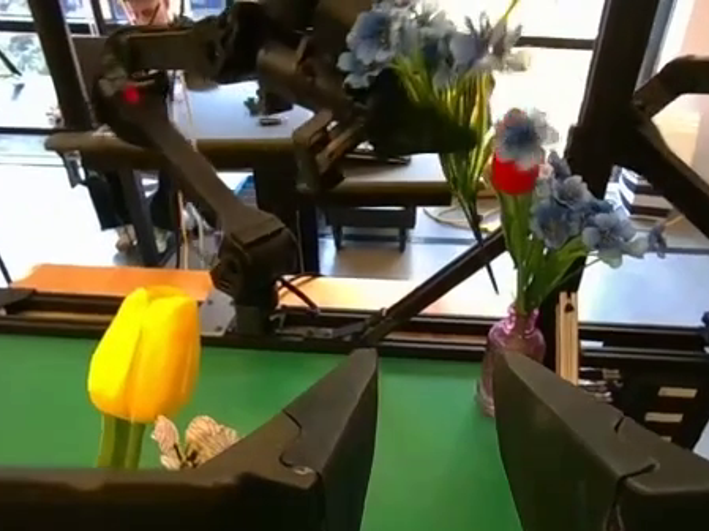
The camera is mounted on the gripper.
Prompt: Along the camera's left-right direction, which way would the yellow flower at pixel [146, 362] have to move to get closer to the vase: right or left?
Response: right

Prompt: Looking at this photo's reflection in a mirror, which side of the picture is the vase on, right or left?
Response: left

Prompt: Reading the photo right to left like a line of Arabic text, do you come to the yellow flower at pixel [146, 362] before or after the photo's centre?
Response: after

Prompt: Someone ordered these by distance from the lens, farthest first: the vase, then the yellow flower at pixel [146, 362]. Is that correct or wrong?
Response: correct

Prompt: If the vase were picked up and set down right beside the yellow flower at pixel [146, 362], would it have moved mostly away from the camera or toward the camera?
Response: toward the camera

